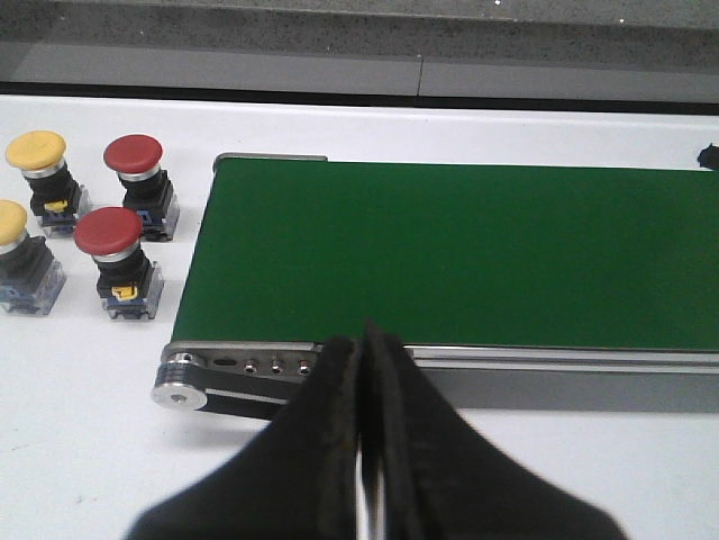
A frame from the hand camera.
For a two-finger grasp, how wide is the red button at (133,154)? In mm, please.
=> 36
